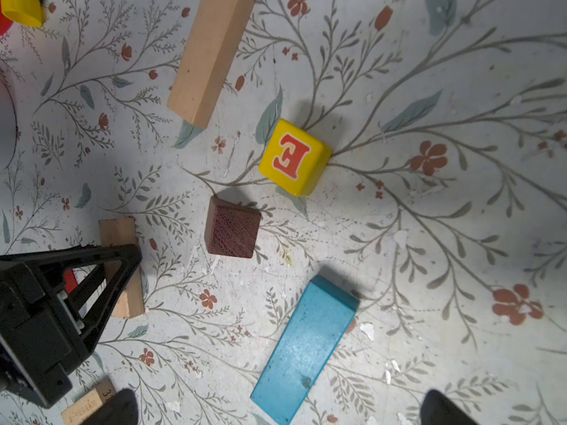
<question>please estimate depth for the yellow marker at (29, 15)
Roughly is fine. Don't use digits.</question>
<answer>twenty-three centimetres</answer>
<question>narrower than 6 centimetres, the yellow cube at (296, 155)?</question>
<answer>yes</answer>
